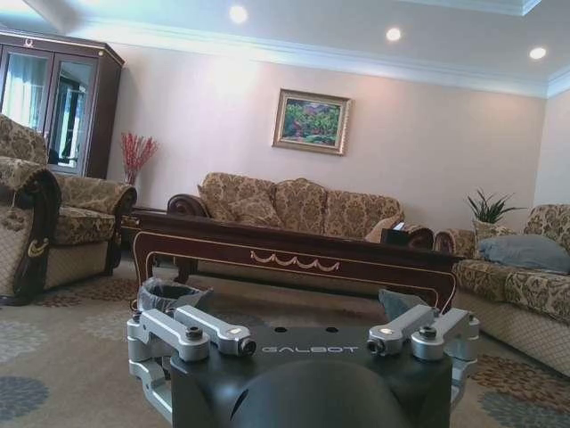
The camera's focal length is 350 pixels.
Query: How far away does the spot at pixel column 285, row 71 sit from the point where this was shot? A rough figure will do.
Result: 3.9 m
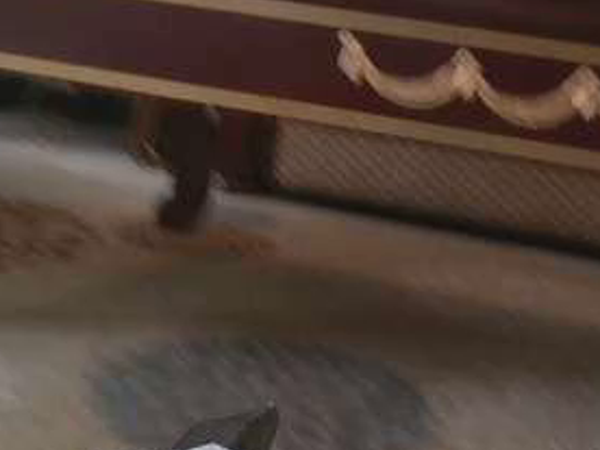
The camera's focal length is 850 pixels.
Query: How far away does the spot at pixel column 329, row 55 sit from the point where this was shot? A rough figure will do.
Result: 0.8 m
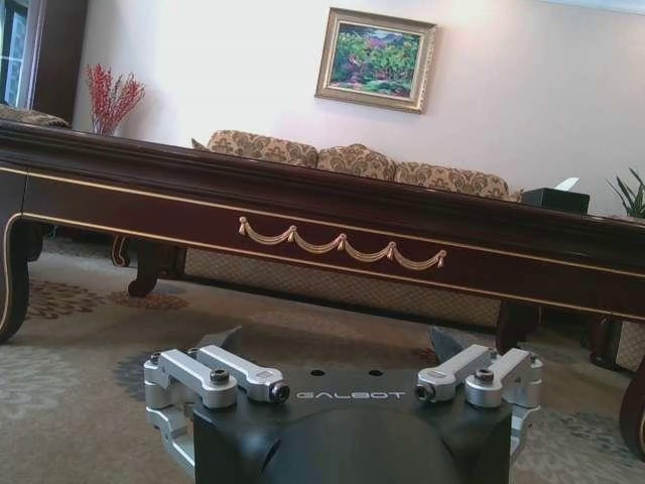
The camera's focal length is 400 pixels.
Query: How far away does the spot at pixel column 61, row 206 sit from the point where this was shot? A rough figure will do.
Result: 0.9 m
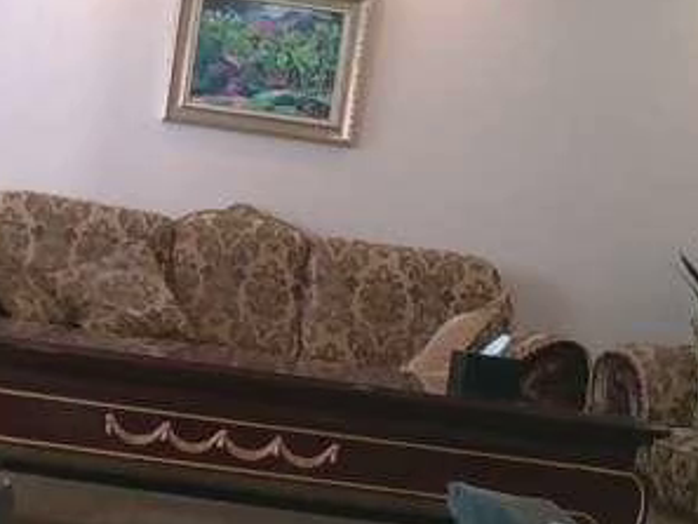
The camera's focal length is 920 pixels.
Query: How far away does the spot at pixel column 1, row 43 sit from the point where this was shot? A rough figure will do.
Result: 3.7 m
